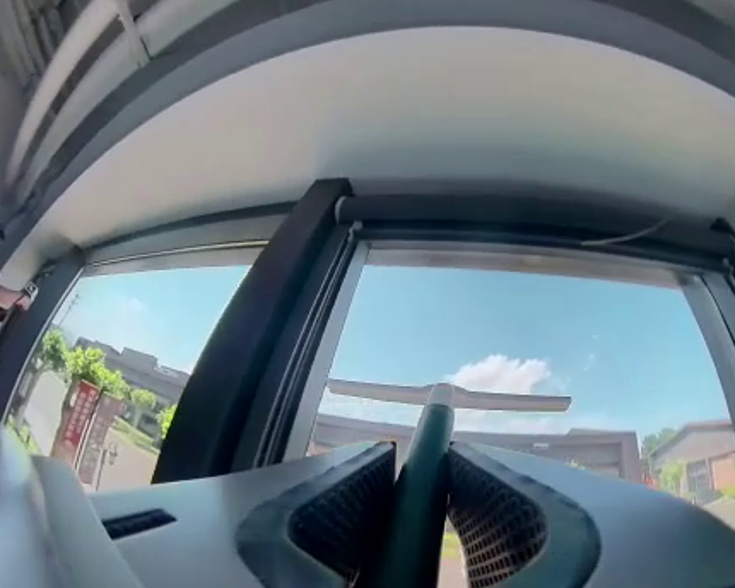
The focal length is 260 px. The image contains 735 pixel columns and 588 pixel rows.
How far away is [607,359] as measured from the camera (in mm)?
300

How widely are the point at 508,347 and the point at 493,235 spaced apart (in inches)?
7.30

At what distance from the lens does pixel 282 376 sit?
0.298 metres

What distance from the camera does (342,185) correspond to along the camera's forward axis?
516mm

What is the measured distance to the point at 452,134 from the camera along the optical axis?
0.406 m

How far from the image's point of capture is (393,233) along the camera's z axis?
0.436 metres

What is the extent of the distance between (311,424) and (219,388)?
12.0cm

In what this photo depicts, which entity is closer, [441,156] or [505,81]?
[505,81]

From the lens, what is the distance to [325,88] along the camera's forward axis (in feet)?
1.306

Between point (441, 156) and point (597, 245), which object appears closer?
point (597, 245)

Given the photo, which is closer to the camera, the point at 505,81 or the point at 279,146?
the point at 505,81

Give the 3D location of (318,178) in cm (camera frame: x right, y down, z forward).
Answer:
(-11.1, -25.0, 55.3)

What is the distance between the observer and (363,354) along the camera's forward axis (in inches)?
15.98

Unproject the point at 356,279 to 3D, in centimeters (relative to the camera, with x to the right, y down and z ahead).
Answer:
(-2.1, -2.6, 47.6)

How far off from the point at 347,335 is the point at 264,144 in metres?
0.437

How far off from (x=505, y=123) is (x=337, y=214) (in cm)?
33.4

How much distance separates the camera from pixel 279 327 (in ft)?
1.108

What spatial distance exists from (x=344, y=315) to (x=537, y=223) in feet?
1.163

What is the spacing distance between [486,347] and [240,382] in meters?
0.345

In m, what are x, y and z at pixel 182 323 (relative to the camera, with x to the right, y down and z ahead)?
(-0.450, 0.064, 0.580)

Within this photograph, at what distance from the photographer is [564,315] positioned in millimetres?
365
